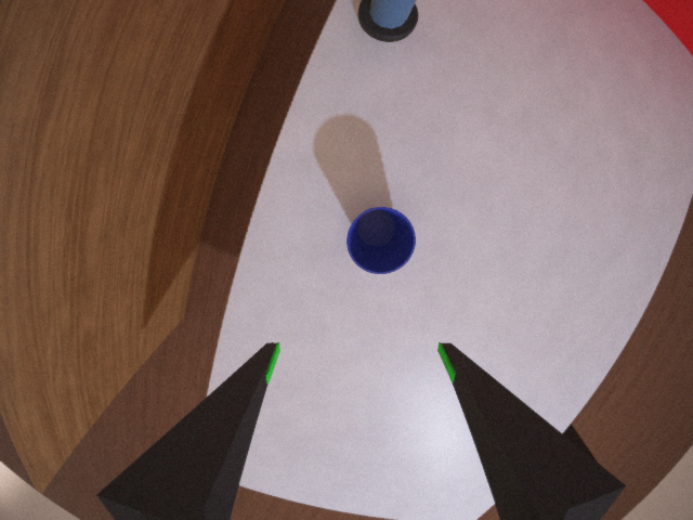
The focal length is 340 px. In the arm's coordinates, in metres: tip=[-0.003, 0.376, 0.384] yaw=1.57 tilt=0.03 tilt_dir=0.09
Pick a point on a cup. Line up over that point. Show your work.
Cup: pixel (381, 241)
Going straight down, the gripper lands at: (352, 228)
Offset right in the image ≈ 0.047 m
Offset up in the image ≈ -0.037 m
Image right, in the arm's axes = (cos(yaw), sin(yaw)) = (cos(1.57), sin(1.57)) = (0.001, 1.000)
Image up, in the arm's axes = (-sin(yaw), cos(yaw)) = (-1.000, 0.001)
Move = offset right * image right + offset up * image up = 0.047 * (0.001, 1.000) + (-0.037) * (-1.000, 0.001) = (0.037, 0.047) m
Goal = tip + move = (-0.003, 0.376) + (0.037, 0.047) = (0.034, 0.423) m
Length of the move = sqrt(0.037^2 + 0.047^2) = 0.060 m
Lined up to begin with (within 0.02 m)? 0.060 >= 0.02, so no
